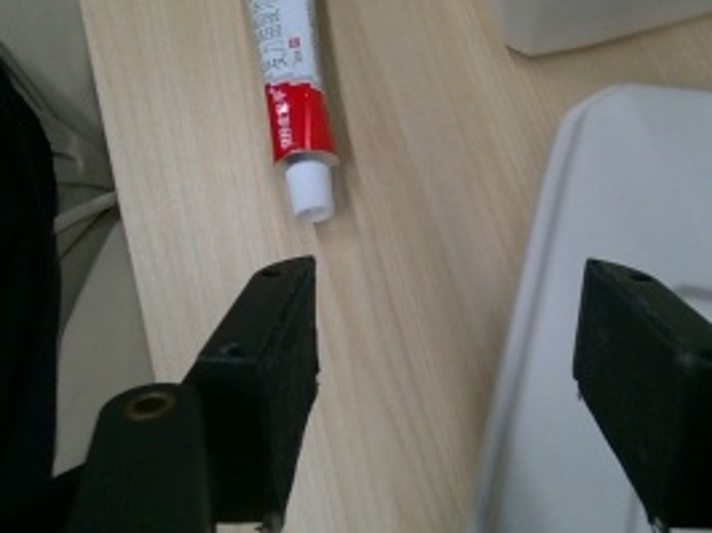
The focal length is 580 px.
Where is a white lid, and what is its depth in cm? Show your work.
Pixel: (309, 172)
Opposite edges: (307, 161), (312, 219)
Apparent size = √((312 - 307)² + (219 - 161)²) = 58 px
Actual size ≈ 1.9 cm
Distance = focal length · actual size / apparent size = 580 · 1.9 / 58 = 19.0 cm
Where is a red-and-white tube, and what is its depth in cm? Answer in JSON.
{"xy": [301, 129], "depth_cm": 18.9}
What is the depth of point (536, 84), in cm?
20.8
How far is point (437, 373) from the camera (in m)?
0.188
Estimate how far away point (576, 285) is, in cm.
16.4
